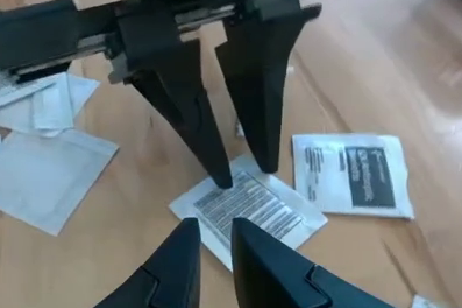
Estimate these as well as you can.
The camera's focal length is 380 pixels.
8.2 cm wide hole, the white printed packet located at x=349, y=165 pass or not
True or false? true
